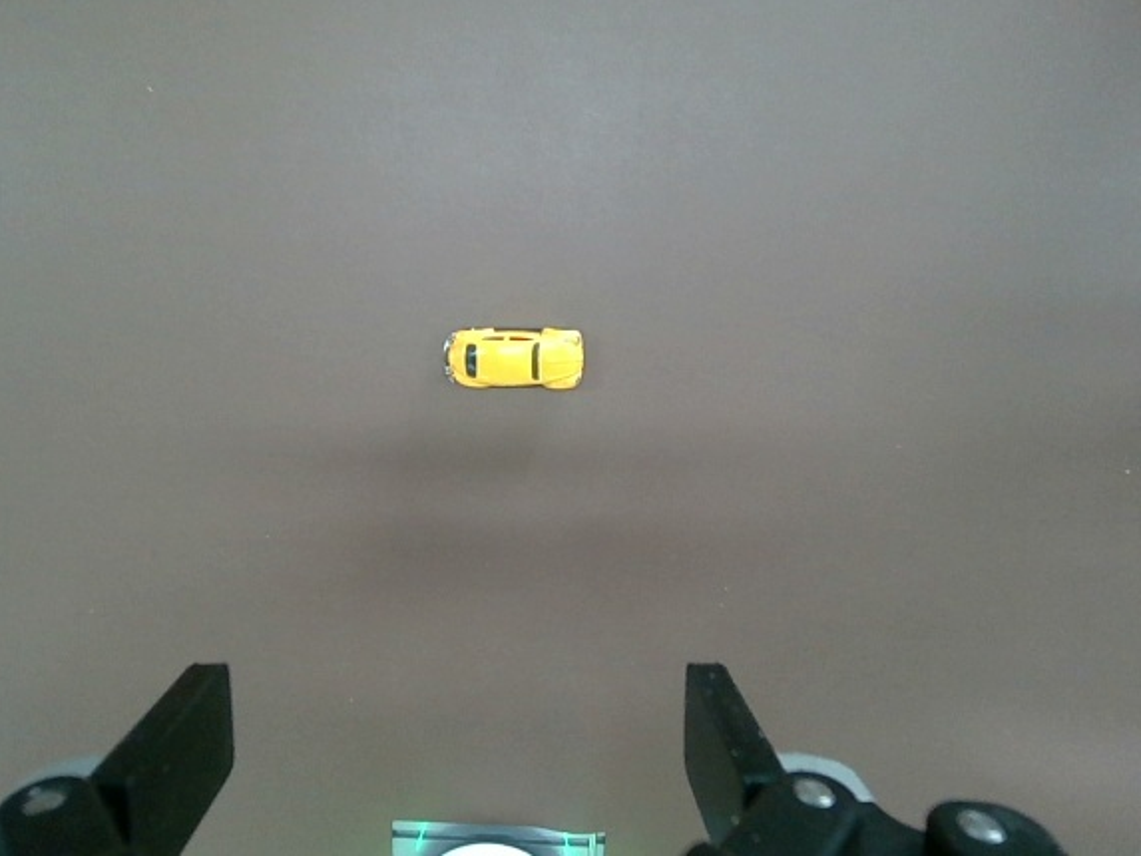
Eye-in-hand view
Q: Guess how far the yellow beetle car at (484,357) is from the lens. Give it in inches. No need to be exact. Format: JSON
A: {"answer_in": 24}
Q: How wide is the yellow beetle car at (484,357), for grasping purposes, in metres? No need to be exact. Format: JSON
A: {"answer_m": 0.05}
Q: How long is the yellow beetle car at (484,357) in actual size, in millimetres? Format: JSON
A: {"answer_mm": 108}
